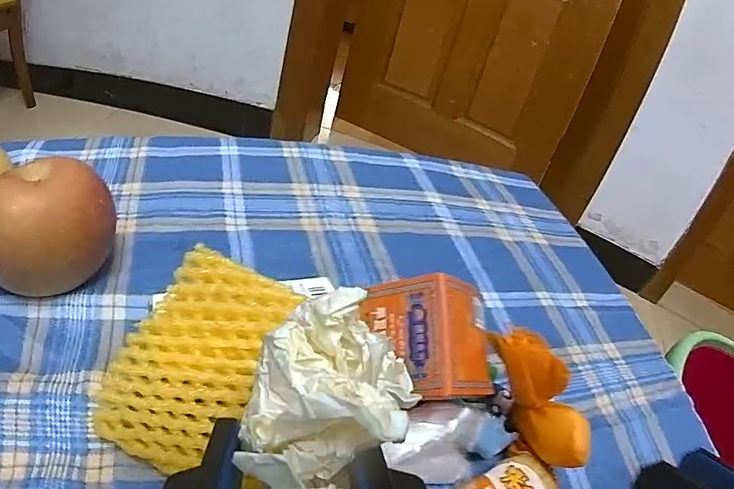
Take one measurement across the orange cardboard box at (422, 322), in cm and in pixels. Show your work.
True span ≈ 4.4 cm
Opposite edges: (416, 278), (433, 398)
Span in pixels = √((433 − 416)² + (398 − 278)²) = 121 px
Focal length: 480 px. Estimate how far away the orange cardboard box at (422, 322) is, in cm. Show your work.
Depth = focal length × true span ÷ span in pixels = 480 × 4.4 ÷ 121 = 17.5 cm
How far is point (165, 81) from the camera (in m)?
1.390
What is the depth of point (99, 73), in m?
1.415
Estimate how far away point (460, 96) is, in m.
1.394
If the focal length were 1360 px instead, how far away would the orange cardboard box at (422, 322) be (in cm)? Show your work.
Depth = focal length × true span ÷ span in pixels = 1360 × 4.4 ÷ 121 = 49.5 cm
